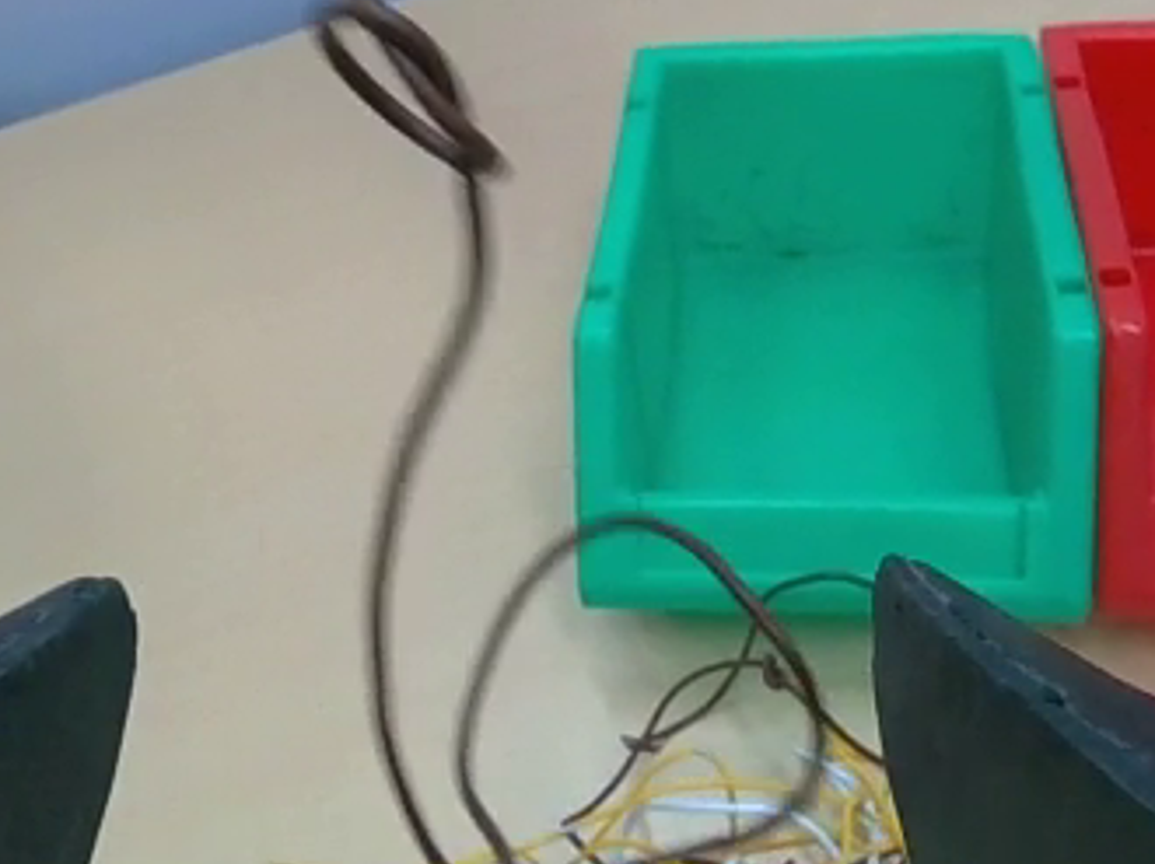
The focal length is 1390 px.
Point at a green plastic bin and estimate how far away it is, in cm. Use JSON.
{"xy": [838, 323], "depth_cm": 43.9}
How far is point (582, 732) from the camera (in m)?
0.347
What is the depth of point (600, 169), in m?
0.535
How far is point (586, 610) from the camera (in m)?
0.377
